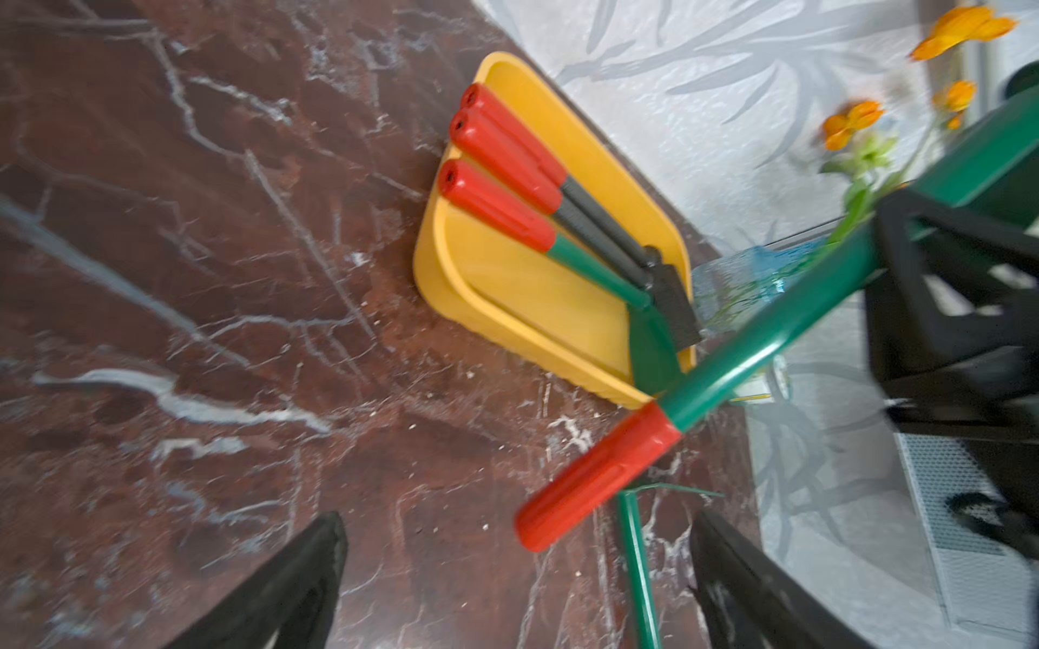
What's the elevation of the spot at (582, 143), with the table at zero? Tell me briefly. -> It's 63 millimetres up.
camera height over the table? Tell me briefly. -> It's 263 millimetres up.
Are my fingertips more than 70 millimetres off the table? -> Yes
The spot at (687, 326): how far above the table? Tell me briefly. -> It's 76 millimetres up.
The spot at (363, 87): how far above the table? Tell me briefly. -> Its height is 0 millimetres.
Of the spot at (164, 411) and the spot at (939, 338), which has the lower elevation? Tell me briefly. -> The spot at (164, 411) is lower.
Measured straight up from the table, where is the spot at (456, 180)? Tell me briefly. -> It's 94 millimetres up.
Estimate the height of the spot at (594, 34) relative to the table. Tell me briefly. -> It's 61 millimetres up.
